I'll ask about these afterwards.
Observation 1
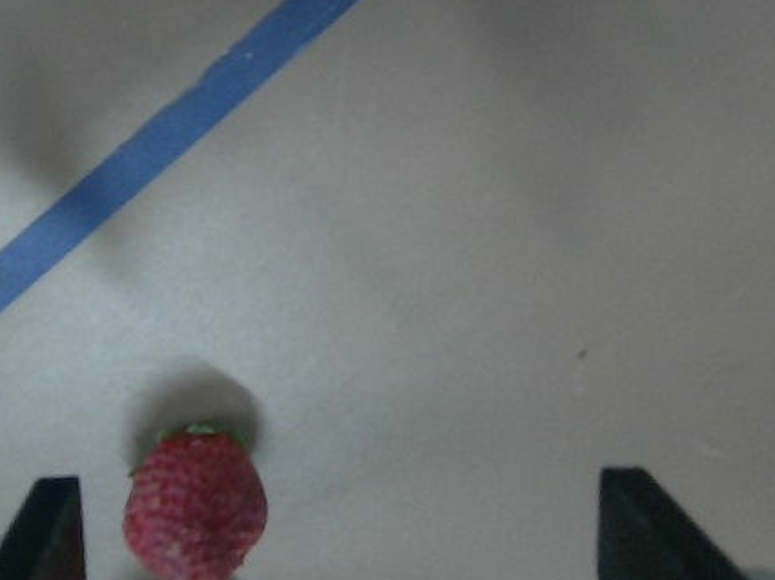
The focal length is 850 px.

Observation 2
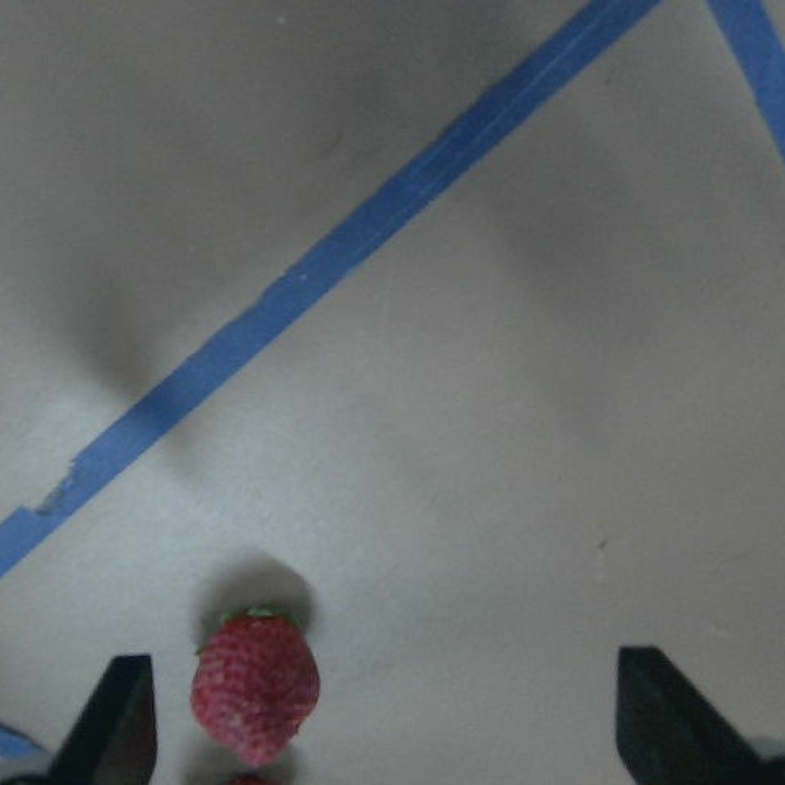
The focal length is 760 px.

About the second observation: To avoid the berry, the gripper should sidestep right.
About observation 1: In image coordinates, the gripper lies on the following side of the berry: right.
